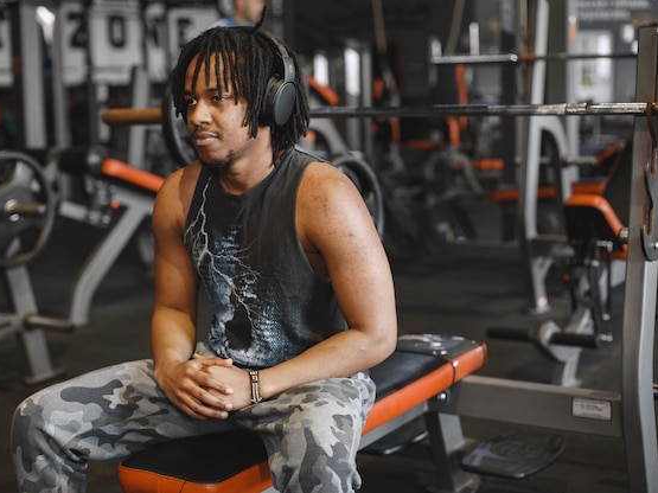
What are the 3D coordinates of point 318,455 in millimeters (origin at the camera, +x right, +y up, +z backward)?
(-15, -284, -1234)

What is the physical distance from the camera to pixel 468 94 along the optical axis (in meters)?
8.28

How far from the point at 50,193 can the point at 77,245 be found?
3.08 meters

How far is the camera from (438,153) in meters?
7.35

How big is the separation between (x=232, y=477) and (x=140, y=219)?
2.89m

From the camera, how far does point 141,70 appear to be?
3.91m

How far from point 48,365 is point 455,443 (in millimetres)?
1649

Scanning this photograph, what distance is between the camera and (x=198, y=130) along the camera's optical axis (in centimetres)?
140

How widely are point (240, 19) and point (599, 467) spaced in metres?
2.23

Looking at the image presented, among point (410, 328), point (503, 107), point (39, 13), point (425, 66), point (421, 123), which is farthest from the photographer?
point (425, 66)

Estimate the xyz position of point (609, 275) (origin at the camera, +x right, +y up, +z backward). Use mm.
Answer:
(883, -91, -2866)

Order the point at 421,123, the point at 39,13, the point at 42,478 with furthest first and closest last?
1. the point at 421,123
2. the point at 39,13
3. the point at 42,478

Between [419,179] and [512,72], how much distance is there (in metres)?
1.83

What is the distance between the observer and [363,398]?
4.76ft

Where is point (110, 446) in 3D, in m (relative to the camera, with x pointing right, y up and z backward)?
(-0.35, -0.32, -1.44)

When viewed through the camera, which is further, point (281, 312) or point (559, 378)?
point (559, 378)

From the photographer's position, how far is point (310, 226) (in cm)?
140

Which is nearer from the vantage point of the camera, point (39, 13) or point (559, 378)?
point (559, 378)

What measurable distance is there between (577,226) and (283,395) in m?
1.52

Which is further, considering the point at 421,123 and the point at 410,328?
the point at 421,123

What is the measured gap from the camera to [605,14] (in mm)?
8673

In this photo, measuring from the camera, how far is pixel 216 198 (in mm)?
1496

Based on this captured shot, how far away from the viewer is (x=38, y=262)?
5.44 m
